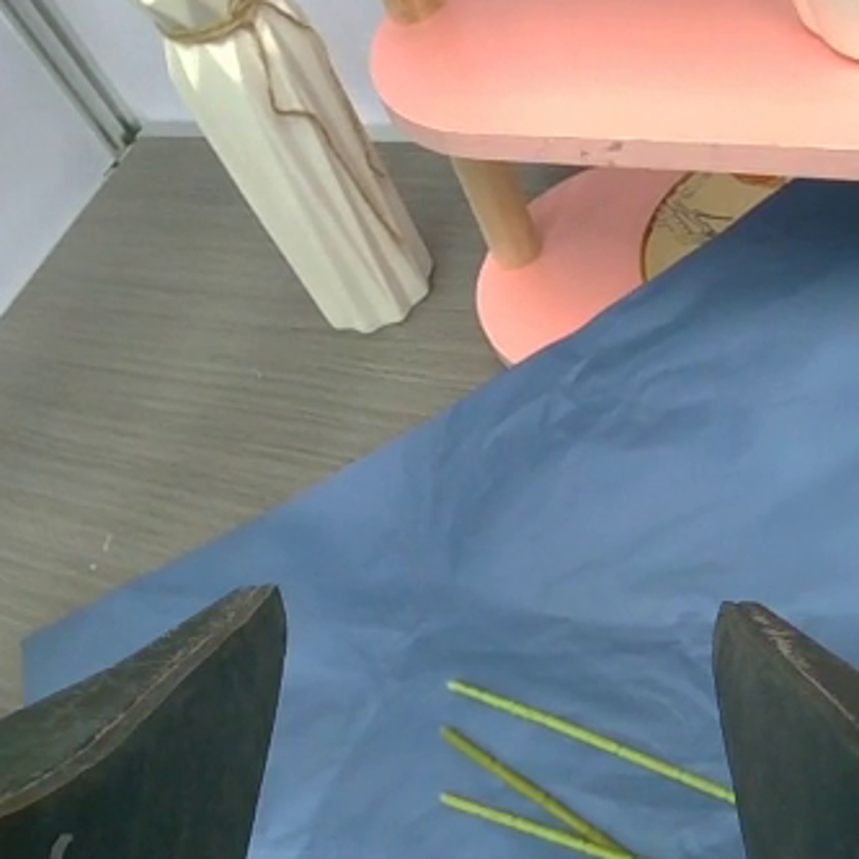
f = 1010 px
The left-right offset of the cream ribbed vase @ (254, 76) with respect to the end effector is 5.1 inches to the left.
The remaining forward travel before the fingers are even with the cream ribbed vase @ (254, 76) is 16.0 inches.
